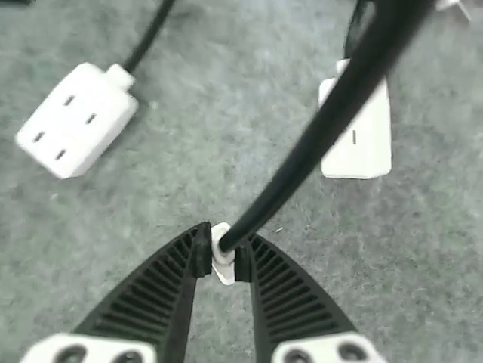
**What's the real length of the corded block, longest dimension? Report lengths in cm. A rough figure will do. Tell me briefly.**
I'd put the corded block at 6 cm.

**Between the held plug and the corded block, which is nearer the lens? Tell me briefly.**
Looks like the held plug.

